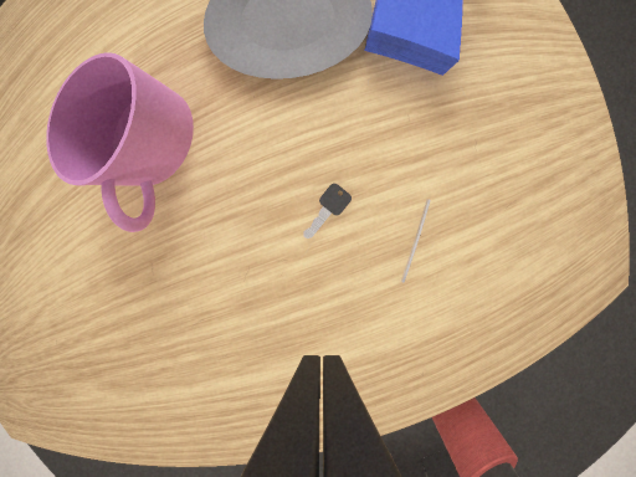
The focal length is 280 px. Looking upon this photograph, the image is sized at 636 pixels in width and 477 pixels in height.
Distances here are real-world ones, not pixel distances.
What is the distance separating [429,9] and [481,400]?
1.763 m

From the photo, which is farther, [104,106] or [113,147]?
[113,147]

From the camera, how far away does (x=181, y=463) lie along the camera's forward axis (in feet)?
0.883

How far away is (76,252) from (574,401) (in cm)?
281.5

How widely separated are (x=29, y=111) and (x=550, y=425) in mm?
2941

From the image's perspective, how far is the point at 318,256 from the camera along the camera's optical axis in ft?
0.736

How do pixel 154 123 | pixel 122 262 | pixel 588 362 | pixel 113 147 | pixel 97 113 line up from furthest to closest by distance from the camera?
pixel 588 362
pixel 122 262
pixel 113 147
pixel 97 113
pixel 154 123

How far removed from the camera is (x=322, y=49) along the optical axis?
18.9cm

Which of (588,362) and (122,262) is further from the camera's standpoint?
(588,362)

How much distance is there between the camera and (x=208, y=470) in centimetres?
133.7

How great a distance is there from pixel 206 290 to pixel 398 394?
20.8cm

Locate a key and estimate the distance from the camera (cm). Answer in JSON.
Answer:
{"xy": [329, 208], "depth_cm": 21.5}

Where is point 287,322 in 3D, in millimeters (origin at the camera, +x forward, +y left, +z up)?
(233, 26, -71)

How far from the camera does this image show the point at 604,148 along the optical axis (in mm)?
206

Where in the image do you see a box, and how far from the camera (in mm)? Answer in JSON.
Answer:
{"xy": [417, 32], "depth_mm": 164}

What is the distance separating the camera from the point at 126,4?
0.182m

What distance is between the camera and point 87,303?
0.763 ft

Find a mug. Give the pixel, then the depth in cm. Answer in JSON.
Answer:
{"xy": [101, 127], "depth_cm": 18.2}

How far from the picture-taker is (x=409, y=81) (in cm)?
20.2

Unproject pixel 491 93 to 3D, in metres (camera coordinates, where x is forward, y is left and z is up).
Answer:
(0.202, -0.158, 0.132)

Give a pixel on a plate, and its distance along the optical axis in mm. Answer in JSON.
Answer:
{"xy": [285, 34], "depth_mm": 192}
